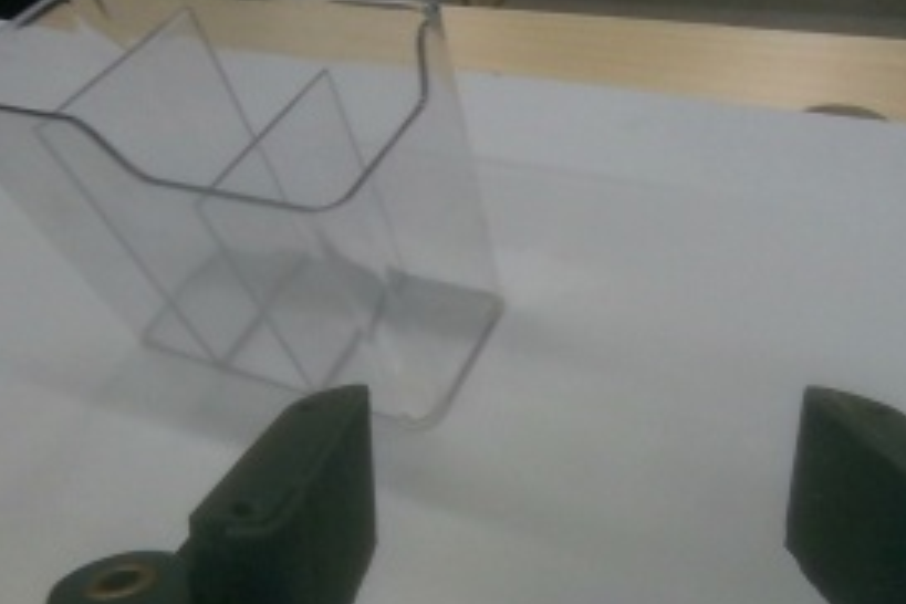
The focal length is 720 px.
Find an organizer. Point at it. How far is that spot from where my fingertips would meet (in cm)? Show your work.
Where the fingertips would meet: pixel (573, 427), depth: about 11.2 cm
Organizer: pixel (217, 131), depth: about 22.8 cm
Forward = object depth - fingertip depth = 22.8 - 11.2 = 11.6 cm
Right of the fingertips: about -10.4 cm
Down from the fingertips: about -8.7 cm
Straight-line distance = sqrt(forward^2 + right^2 + down^2) = sqrt(11.6^2 + (-10.4)^2 + (-8.7)^2) = 17.8 cm
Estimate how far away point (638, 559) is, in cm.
18.8
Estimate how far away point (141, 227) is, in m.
0.193
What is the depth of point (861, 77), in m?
0.334
